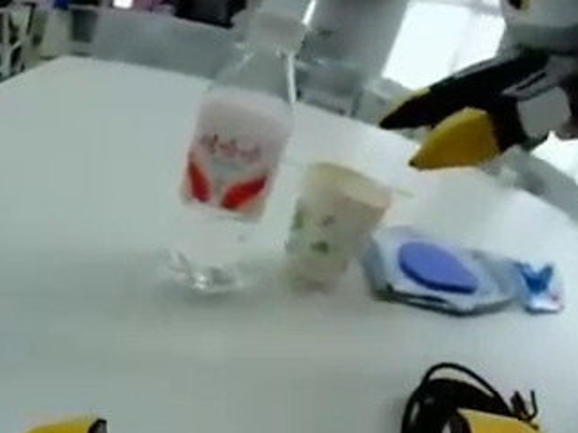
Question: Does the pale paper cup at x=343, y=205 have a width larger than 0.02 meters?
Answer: yes

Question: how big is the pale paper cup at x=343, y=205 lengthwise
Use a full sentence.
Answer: Along its longest axis, the pale paper cup at x=343, y=205 measures 0.097 meters.

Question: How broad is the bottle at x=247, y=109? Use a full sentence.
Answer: The span of the bottle at x=247, y=109 from edge to edge is 0.049 meters.

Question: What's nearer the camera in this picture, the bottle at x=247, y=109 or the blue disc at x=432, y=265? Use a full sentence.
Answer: Checking the bottle at x=247, y=109 against the blue disc at x=432, y=265, the one with less depth is the bottle.

